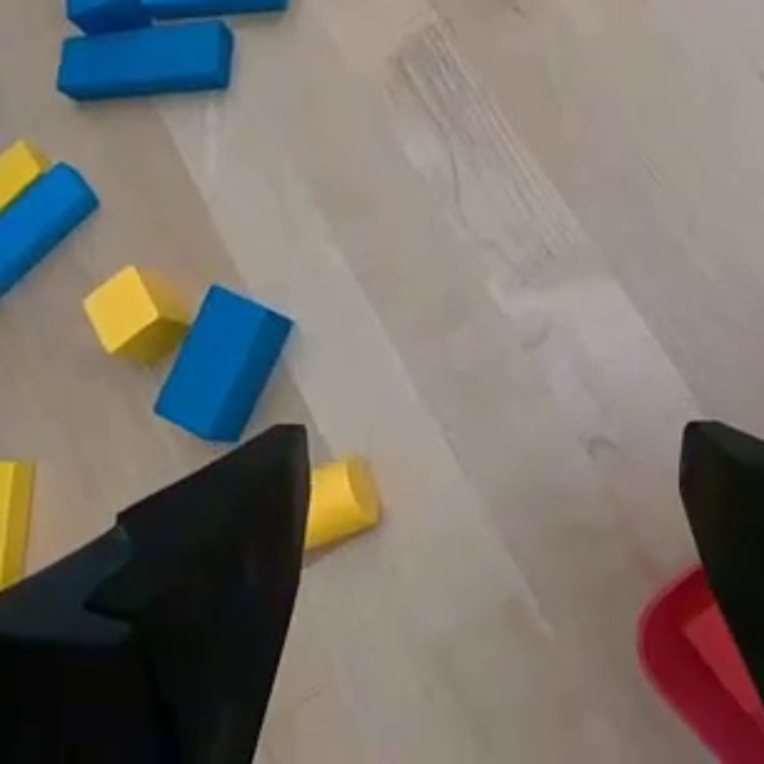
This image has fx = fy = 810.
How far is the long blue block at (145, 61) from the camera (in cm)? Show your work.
True span ~ 3.4 cm
Endpoints: (143, 29), (148, 94)
Span in the image = sqrt((148 - 143)**2 + (94 - 29)**2) = 65 px
Depth = focal length * true span / span in the image = 810 * 3.4 / 65 = 42.4 cm
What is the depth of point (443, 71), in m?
0.371
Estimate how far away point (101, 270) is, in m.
0.397
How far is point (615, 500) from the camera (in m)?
0.316
